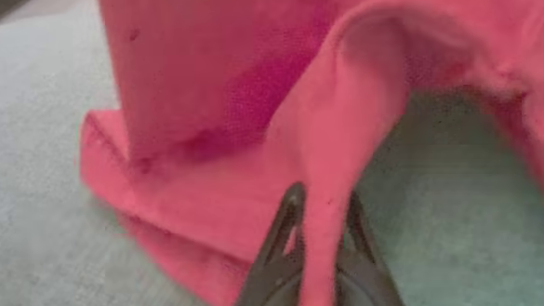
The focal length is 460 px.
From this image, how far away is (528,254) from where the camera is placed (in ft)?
0.347

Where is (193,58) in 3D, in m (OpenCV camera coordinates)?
(-0.022, -0.027, 0.134)

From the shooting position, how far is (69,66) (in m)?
0.301

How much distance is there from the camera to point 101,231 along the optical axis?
16.5cm

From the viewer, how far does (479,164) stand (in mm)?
132

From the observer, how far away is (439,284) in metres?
0.108

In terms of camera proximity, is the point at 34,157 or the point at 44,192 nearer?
the point at 44,192

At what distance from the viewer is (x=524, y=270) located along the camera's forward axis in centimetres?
10.3

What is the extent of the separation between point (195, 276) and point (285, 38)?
75 millimetres

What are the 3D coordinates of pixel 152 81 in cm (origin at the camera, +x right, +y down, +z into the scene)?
(-3.4, -2.0, 13.5)

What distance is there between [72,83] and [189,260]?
18.2 centimetres

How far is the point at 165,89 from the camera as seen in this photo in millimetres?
138

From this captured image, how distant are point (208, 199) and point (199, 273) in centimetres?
2.3

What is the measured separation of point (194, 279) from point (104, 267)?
3.7 cm

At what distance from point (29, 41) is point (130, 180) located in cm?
28.3

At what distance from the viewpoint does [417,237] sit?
0.120 metres

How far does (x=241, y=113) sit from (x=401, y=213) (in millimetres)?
59

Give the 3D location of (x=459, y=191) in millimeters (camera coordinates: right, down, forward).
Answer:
(54, 11, 126)

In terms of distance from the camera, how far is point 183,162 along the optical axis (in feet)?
0.514
